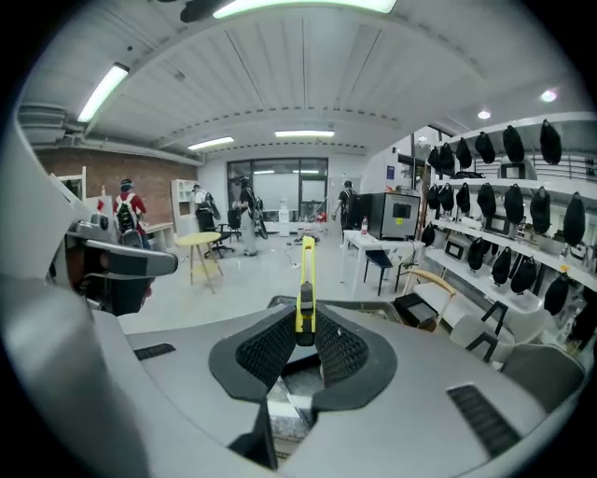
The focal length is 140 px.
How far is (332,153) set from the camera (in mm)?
4034

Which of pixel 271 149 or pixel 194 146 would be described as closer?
pixel 194 146

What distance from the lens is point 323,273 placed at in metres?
2.246

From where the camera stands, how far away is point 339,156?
405.2 centimetres

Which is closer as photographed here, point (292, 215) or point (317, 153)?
point (317, 153)

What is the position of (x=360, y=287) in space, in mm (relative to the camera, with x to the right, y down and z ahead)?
(769, 690, 1814)

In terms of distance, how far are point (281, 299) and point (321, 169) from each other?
14.872 feet

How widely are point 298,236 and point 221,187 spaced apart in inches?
123.78

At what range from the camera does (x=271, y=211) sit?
471.9 cm

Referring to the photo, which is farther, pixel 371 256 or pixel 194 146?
pixel 194 146

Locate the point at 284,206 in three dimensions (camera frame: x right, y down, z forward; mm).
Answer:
(-598, -917, 4176)

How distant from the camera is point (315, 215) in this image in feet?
15.444

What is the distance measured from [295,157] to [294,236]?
2571mm

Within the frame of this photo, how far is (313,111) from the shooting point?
2104 mm

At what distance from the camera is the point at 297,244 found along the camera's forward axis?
11.977 ft

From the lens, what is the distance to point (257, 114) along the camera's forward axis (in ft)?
6.844

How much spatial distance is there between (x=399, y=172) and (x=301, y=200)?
11.653 feet
